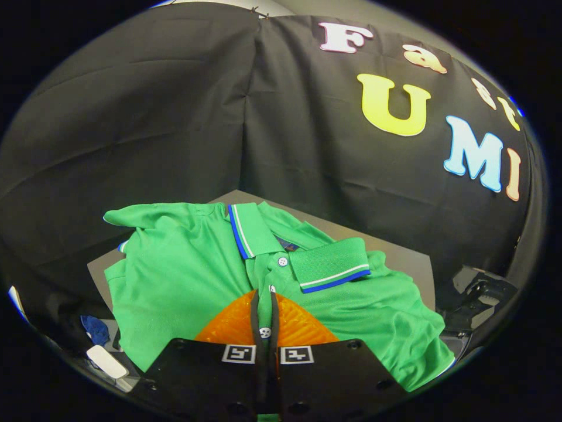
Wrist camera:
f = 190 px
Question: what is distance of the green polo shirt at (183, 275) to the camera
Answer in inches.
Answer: approx. 6.3 in

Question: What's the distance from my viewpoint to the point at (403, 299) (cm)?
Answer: approx. 14.4 cm

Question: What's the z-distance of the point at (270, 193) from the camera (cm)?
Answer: approx. 91.2 cm

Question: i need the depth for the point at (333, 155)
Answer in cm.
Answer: approx. 75.2 cm

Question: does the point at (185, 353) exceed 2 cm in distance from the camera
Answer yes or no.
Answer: yes

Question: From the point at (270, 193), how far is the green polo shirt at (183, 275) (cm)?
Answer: approx. 77.1 cm

